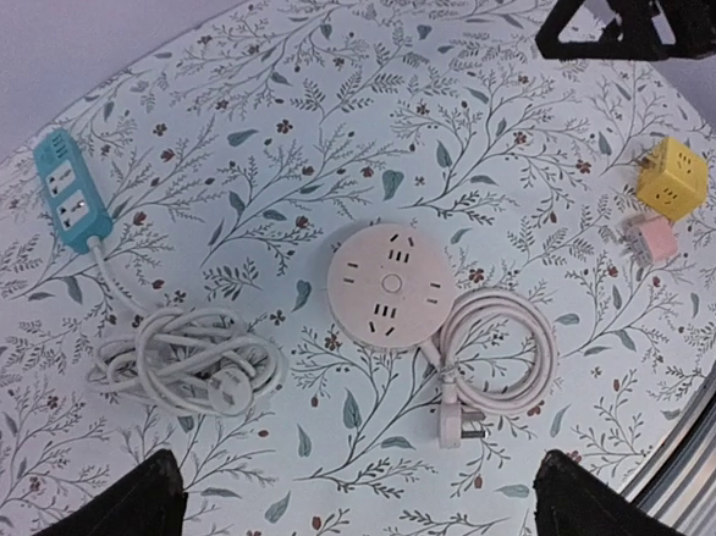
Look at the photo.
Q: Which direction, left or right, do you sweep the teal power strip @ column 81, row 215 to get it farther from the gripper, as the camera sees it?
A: Left
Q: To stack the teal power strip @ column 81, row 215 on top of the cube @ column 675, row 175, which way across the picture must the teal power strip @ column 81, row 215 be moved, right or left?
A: Right
